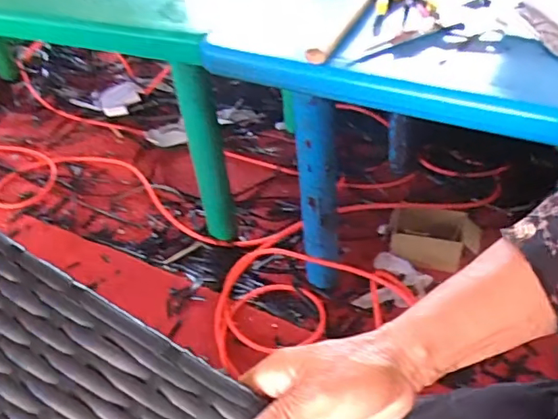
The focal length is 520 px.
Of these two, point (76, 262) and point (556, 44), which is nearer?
point (556, 44)

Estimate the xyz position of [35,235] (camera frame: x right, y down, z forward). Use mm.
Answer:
(-552, 59, 1166)

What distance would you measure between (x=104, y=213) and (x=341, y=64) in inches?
32.84

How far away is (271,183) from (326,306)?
419mm

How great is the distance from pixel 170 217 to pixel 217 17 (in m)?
0.434

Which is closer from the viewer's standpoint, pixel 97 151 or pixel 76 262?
pixel 76 262

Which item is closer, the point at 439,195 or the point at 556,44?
the point at 556,44

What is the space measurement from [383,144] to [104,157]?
754 millimetres

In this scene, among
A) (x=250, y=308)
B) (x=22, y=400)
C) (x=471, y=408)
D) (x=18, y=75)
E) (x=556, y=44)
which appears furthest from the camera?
(x=18, y=75)

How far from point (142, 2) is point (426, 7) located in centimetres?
45.2

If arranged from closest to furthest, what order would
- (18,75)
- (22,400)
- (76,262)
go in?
(22,400)
(76,262)
(18,75)

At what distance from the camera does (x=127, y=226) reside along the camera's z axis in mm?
1186

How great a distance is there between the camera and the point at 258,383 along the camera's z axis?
30.8 cm

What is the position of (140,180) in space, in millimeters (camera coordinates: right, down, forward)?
(-344, -71, 1290)

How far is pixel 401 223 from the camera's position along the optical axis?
1062 millimetres

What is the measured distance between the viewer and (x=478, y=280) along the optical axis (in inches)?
12.12

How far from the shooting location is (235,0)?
97.9 centimetres

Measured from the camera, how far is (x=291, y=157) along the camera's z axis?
4.448ft

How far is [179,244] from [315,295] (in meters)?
0.339

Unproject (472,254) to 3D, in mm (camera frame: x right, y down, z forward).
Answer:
(354, 83, 968)

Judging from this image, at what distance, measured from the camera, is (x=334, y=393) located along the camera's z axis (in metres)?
0.279

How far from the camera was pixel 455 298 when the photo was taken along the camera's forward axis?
0.997ft

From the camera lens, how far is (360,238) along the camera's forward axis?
3.668ft
